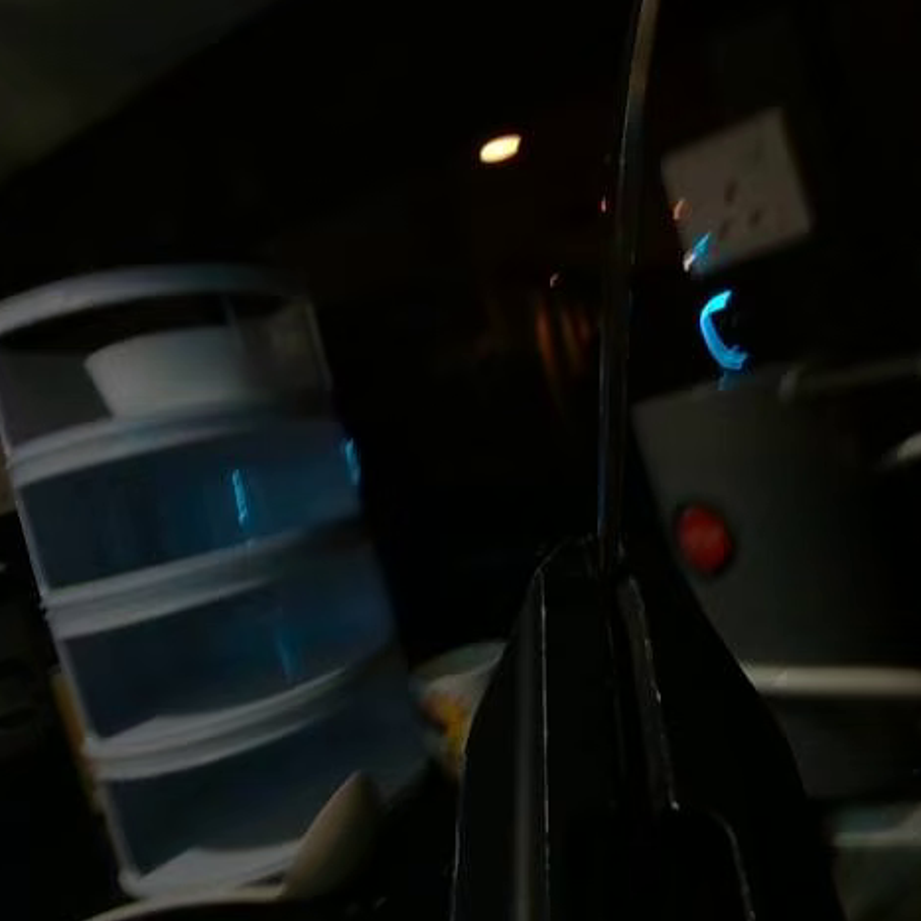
Guess how far the wall outlet at <738, 186> is from the lens. From where the picture was taken, the wall outlet at <738, 186> is about 50.3 centimetres away.
Give your best guess for how wide the wall outlet at <738, 186> is. The wall outlet at <738, 186> is roughly 8.1 centimetres across.
